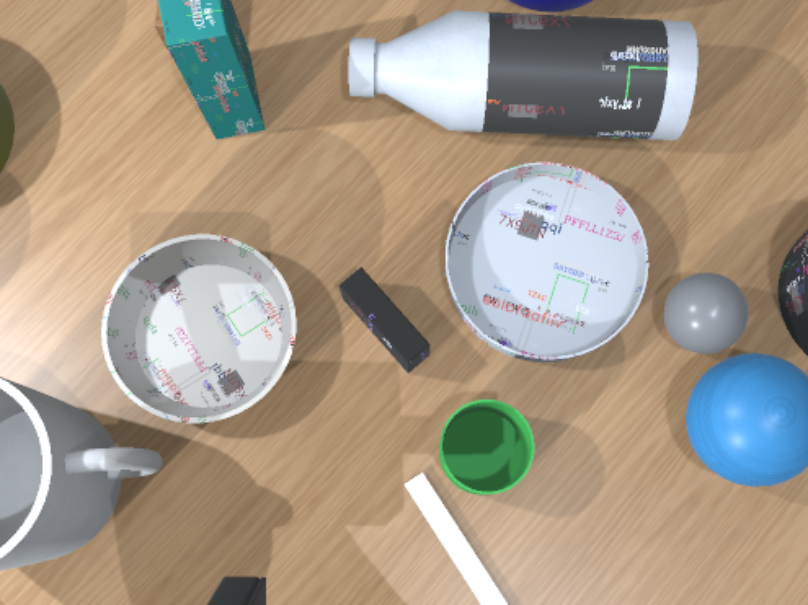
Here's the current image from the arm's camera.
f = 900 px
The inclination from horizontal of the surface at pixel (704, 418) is 67°.
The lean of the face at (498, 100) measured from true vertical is 37°.
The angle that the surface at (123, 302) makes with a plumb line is 19°.
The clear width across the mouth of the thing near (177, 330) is 3.7 inches.
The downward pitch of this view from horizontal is 77°.
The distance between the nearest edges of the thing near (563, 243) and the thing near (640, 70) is 0.6 inches.
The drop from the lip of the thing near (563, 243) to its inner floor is 0.6 inches.
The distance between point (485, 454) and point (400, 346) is 3.0 inches.
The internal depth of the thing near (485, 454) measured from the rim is 1.4 inches.
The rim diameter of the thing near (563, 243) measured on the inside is 4.2 inches.
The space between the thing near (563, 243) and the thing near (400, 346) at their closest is 1.0 inches.
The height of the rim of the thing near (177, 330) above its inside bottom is 0.9 inches.
